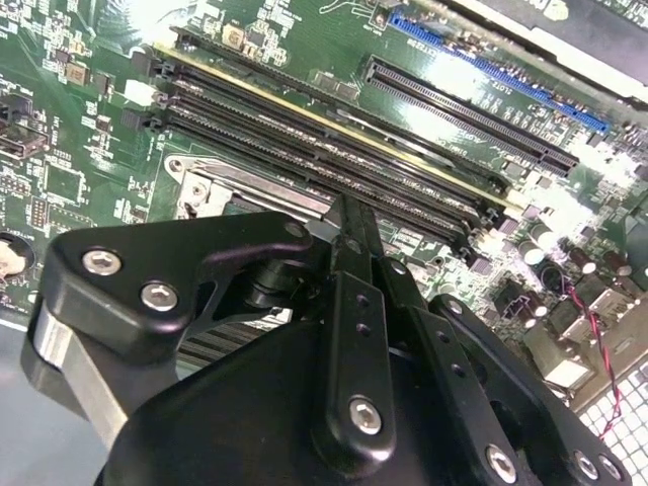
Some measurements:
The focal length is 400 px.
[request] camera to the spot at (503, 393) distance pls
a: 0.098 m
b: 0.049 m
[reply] a
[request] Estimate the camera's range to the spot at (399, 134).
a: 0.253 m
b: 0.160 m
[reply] b
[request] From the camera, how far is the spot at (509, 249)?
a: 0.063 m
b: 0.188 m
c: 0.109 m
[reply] b
